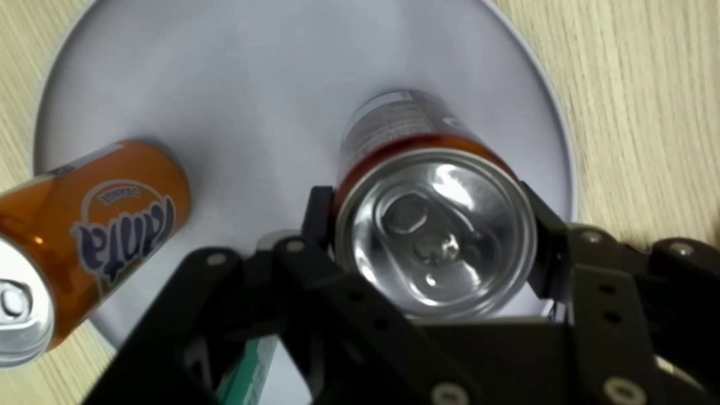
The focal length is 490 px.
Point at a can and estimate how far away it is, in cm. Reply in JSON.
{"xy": [26, 258], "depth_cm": 15.4}
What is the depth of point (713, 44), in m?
0.206
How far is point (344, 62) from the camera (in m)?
0.225
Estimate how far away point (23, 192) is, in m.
0.175
